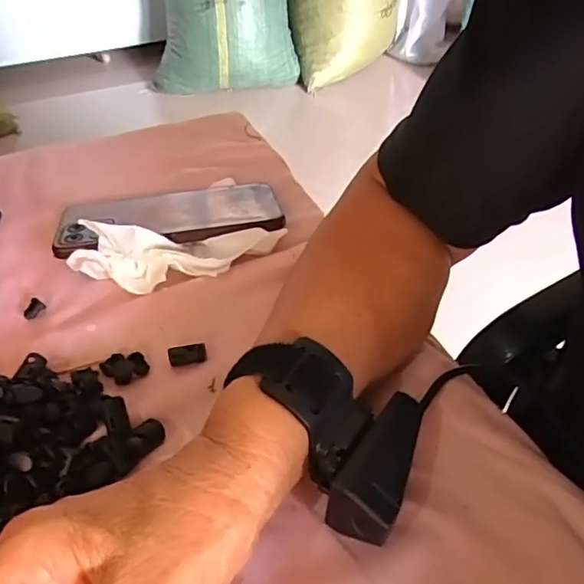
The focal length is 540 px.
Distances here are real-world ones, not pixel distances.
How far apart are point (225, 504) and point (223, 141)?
1.206ft

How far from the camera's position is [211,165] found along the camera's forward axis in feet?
1.555

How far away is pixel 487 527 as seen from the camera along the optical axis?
0.260 meters

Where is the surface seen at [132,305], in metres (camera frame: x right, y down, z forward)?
(-0.103, 0.009, 0.347)

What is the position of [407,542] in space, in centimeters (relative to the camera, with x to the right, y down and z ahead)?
(5.4, 11.8, 25.3)

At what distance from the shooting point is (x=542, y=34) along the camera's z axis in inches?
10.41

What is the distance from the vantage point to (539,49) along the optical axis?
0.268 m

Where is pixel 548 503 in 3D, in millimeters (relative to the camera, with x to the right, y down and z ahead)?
(128, 105, 268)

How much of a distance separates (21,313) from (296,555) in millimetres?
233

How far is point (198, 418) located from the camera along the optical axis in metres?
0.302

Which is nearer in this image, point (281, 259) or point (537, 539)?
point (537, 539)

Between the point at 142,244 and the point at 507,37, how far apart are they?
9.68 inches

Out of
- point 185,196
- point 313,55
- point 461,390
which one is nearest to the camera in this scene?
point 461,390

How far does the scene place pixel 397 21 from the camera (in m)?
1.686

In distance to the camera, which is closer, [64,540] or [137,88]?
[64,540]

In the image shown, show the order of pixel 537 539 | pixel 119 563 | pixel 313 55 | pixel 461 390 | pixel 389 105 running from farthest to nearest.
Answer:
pixel 389 105 → pixel 313 55 → pixel 461 390 → pixel 537 539 → pixel 119 563

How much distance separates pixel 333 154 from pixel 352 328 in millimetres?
1516

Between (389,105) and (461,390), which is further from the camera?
(389,105)

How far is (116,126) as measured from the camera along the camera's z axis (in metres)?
1.807

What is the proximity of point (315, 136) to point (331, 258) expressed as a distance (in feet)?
4.846

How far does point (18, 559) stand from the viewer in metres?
0.176

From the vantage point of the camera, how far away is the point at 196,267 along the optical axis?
1.170 feet

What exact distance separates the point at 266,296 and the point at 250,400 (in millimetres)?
136
